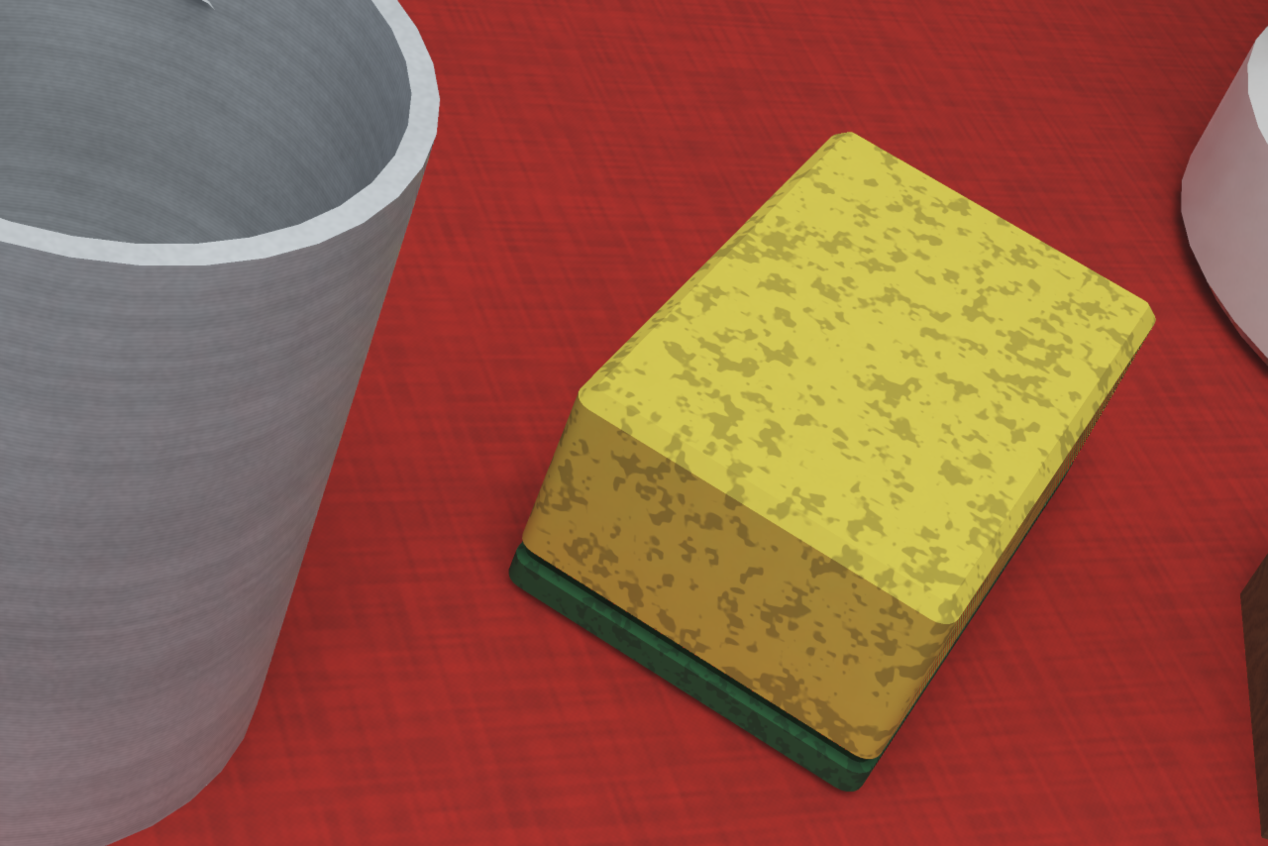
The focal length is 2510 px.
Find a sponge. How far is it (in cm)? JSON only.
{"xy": [827, 453], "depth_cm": 32.5}
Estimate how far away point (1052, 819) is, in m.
0.342
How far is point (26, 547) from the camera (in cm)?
25.1
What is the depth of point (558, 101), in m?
0.430
